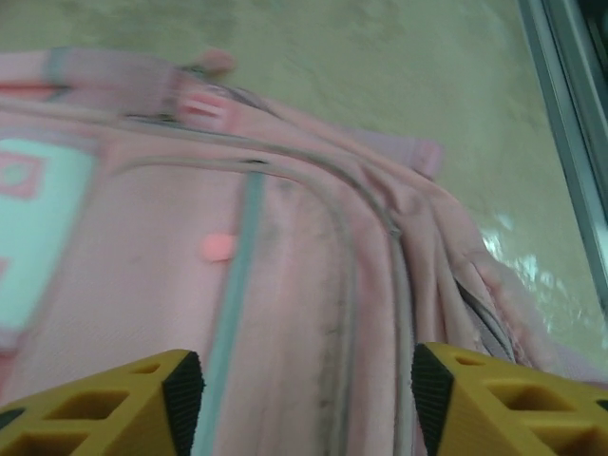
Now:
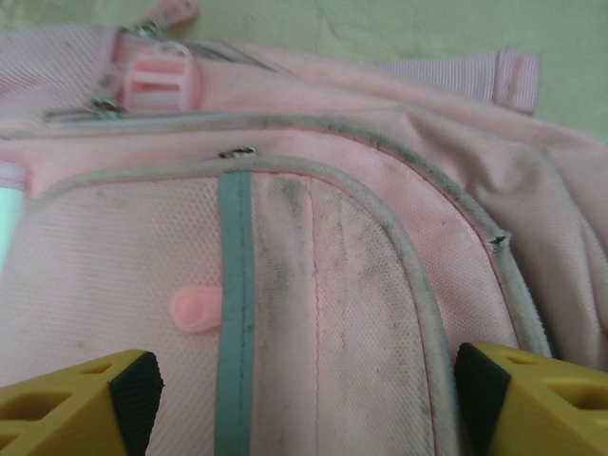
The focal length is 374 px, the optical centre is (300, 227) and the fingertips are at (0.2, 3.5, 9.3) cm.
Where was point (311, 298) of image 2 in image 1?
[288, 246]
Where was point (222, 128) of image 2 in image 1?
[246, 147]
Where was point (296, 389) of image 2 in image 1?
[273, 295]
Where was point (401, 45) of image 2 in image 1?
[363, 120]
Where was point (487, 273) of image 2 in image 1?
[384, 252]
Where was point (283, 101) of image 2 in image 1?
[285, 139]
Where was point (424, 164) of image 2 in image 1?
[360, 191]
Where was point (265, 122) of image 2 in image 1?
[273, 149]
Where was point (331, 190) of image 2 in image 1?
[308, 192]
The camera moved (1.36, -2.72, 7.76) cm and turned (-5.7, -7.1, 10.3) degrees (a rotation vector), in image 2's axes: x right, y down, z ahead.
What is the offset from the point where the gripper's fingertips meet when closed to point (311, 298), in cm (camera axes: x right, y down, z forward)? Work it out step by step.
In image 1: (288, 246)
Lens distortion: small
With the camera's turn undone = (288, 246) rotated by (5.7, 7.1, -10.3) degrees = (334, 207)
Parallax in y = 207 - 298 = -91 px
Pixels from centre = 207 - 227 = -20 px
Depth = (focal length · move down - pixels from centre · move ahead) / parallax = (374 · (-2.72) - (-20) · 7.76) / (-91) = (-1017.28 - (-155.2)) / (-91) = -862.08 / (-91) = 9.5 cm
Right of the camera = (x - centre x) · depth / focal length = (311 - 300) · 9.5 / 374 = 0.3 cm
Down from the camera = (y - centre y) · depth / focal length = (298 - 227) · 9.5 / 374 = 1.8 cm
From the fingertips = (right, down, depth) - fingertips = (0.3, 1.8, 9.5) - (0.2, 3.5, 9.3) = (0.1, -1.7, 0.2) cm
Would the fingertips close on that exact spot? maybe
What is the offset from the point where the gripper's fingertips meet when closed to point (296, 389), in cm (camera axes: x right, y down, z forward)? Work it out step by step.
In image 1: (273, 295)
Lens distortion: small
With the camera's turn undone = (273, 295) rotated by (5.7, 7.1, -10.3) degrees = (328, 257)
Parallax in y = 257 - 389 = -132 px
Pixels from centre = 257 - 227 = 30 px
Depth = (focal length · move down - pixels from centre · move ahead) / parallax = (374 · (-2.72) - 30 · 7.76) / (-132) = (-1017.28 - 232.8) / (-132) = -1250.08 / (-132) = 9.5 cm
Right of the camera = (x - centre x) · depth / focal length = (296 - 300) · 9.5 / 374 = -0.1 cm
Down from the camera = (y - centre y) · depth / focal length = (389 - 227) · 9.5 / 374 = 4.1 cm
From the fingertips = (right, down, depth) - fingertips = (-0.1, 4.1, 9.5) - (0.2, 3.5, 9.3) = (-0.3, 0.6, 0.2) cm
Would the fingertips close on that exact spot? yes
